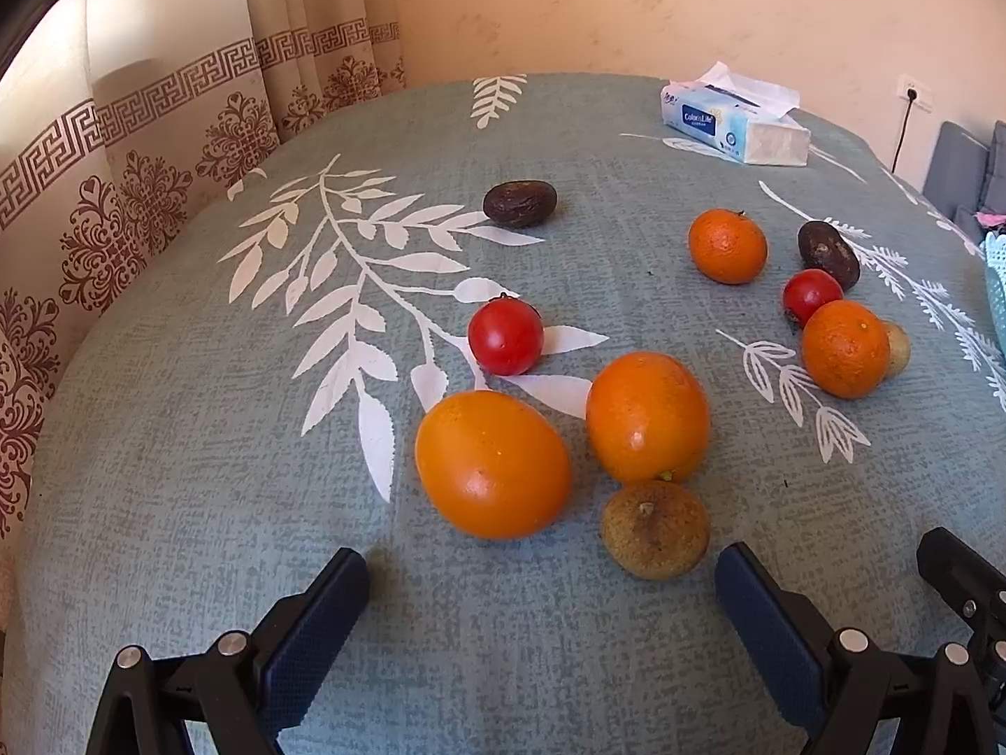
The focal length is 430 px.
If the gripper were directly over the dark fruit at (x=827, y=253) but should be over the red tomato at (x=505, y=336), which way should it shift to correct the error, left or right?
left

If a divider were set up midway between the dark fruit at (x=827, y=253) and the red tomato at (x=505, y=336), which compartment would the red tomato at (x=505, y=336) end up in, from the camera's view: left or right?
left

Dragging the small brown fruit at (x=654, y=529) to the left in the image: toward the centre or away from the centre?
toward the centre

Compared with the dark fruit at (x=827, y=253), does the small brown fruit at (x=654, y=529) need the focus ring turned more toward minimum focus?
yes

